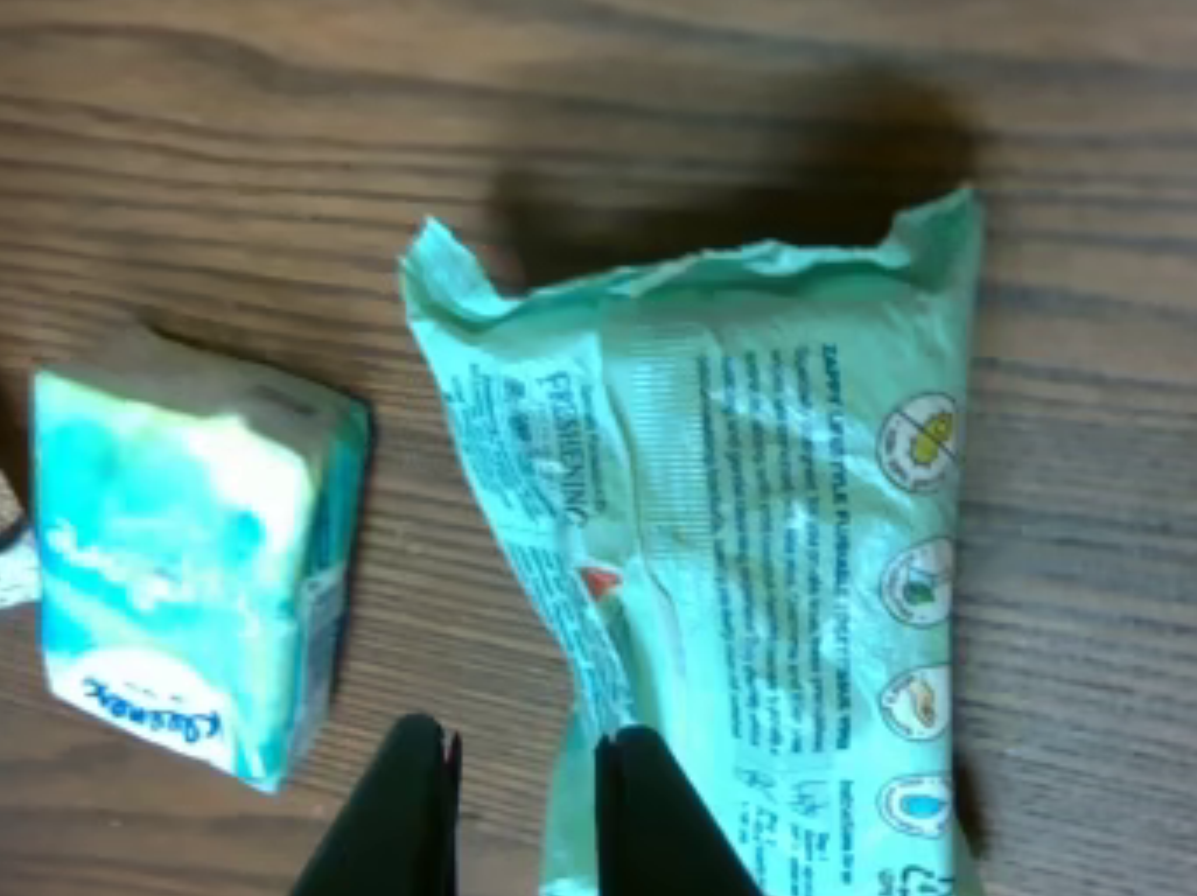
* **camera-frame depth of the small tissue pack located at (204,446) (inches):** 7.3
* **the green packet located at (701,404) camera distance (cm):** 14.0
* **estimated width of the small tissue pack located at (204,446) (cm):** 5.4
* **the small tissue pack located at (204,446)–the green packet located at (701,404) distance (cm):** 8.8
